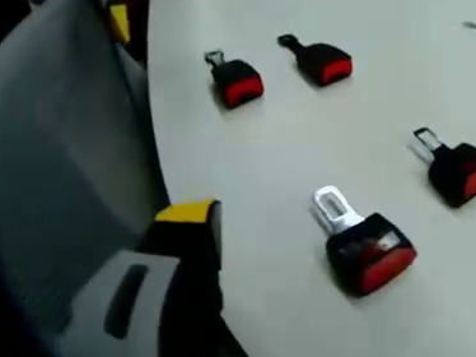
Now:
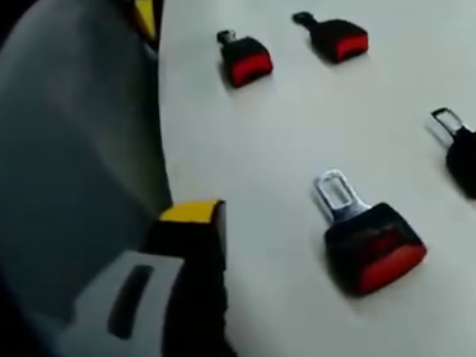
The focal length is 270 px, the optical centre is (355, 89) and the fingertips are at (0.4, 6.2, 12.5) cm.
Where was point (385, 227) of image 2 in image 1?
[379, 234]
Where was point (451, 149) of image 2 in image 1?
[432, 165]
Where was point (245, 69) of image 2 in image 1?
[237, 91]
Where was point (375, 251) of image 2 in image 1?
[372, 255]
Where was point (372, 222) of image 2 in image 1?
[367, 230]
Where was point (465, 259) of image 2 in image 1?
[450, 261]
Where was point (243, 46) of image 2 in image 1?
[234, 68]
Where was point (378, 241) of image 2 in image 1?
[374, 247]
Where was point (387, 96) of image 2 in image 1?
[371, 117]
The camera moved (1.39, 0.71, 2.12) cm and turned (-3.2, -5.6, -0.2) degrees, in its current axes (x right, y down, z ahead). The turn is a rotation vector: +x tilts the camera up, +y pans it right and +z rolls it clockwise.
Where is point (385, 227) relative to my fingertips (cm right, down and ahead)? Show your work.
Same point in image 1: (379, 234)
Lens distortion: noticeable, but triangulation still works here
Corrected for the turn = (379, 234) rotated by (3.2, 5.6, 0.2) degrees = (404, 217)
Parallax in x = 404 − 385 = 19 px
Pixels from centre = 404 − 355 = 49 px
Depth = (focal length × move right − pixels from centre × move ahead) / parallax = (270 × 1.39 − 49 × 2.12) / 19 = (375.3 − 103.88) / 19 = 271.42 / 19 = 14.3 cm
Right of the camera ≈ 1.7 cm
Down from the camera ≈ 8.1 cm
From the fingertips = (right, down, depth) − fingertips = (1.7, 8.1, 14.3) − (0.4, 6.2, 12.5) = (1.3, 1.9, 1.8) cm
Between the fingers? no
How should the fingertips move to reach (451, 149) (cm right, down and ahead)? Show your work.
Same point in image 1: (432, 165)
Lens distortion: small
Corrected for the turn = (432, 165) rotated by (3.2, 5.6, 0.2) degrees = (460, 152)
Parallax in x = 460 − 451 = 9 px, too small to triangulate
Estimated depth ≈ 19.9 cm
Right of the camera ≈ 7.5 cm
Down from the camera ≈ 4.8 cm
From the fingertips = (right, down, depth) − fingertips = (7.5, 4.8, 19.9) − (0.4, 6.2, 12.5) = (7.1, -1.4, 7.4) cm
Between the fingers? no
